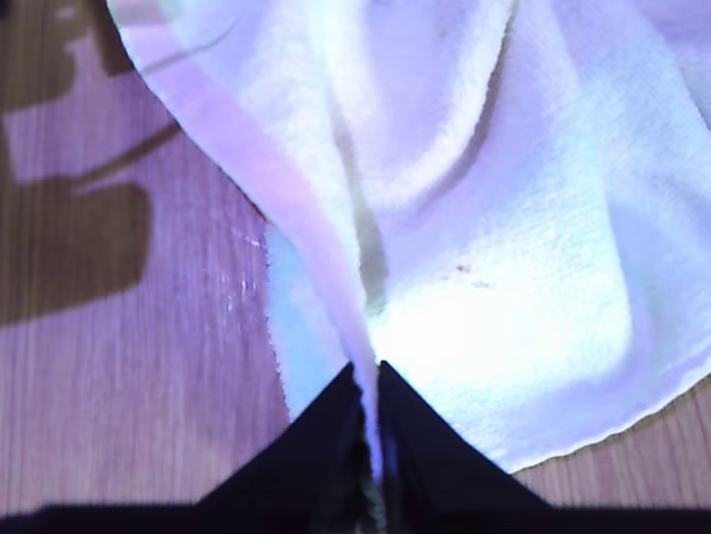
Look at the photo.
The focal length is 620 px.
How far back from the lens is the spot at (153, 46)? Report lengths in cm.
Approx. 17.7 cm

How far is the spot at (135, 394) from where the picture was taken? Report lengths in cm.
Approx. 16.7 cm

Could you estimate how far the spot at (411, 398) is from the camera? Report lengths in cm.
Approx. 11.1 cm

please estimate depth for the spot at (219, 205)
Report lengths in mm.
Approx. 178 mm

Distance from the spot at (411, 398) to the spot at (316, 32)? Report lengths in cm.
Approx. 10.5 cm

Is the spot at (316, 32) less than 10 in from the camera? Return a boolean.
True

